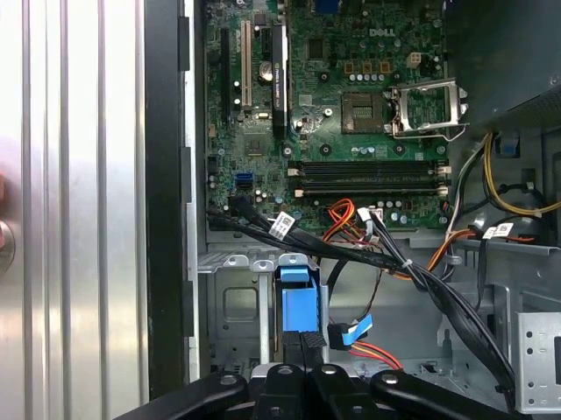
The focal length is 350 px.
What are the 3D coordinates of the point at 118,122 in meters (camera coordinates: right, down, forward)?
(-0.170, -0.098, 0.368)

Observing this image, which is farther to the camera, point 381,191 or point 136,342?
point 136,342

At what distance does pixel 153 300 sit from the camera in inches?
7.49

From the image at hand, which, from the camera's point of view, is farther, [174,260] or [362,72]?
[362,72]

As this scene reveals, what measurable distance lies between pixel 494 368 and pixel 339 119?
0.249 m

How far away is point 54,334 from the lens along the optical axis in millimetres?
362

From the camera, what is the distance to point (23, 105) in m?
0.363

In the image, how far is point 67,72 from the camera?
366 millimetres

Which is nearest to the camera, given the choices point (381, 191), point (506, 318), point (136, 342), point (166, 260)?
point (166, 260)

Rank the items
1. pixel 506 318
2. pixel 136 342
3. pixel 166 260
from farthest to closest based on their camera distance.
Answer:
pixel 136 342 → pixel 506 318 → pixel 166 260

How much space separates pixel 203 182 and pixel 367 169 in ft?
0.528

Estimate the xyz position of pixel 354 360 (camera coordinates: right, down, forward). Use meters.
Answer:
(0.080, 0.154, 0.365)

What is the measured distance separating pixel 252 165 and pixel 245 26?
139 millimetres

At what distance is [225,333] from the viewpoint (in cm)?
35.9

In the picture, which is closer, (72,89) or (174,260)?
(174,260)

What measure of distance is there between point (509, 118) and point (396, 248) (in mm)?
148

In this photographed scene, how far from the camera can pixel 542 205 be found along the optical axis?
35.8cm

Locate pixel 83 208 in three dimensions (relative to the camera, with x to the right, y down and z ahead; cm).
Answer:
(-20.6, -0.5, 36.5)

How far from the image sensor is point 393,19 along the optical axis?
0.356 meters

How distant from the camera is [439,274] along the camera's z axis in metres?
0.343

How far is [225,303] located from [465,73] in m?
0.327

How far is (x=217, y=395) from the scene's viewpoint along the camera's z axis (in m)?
0.099

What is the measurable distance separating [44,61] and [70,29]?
0.044 m
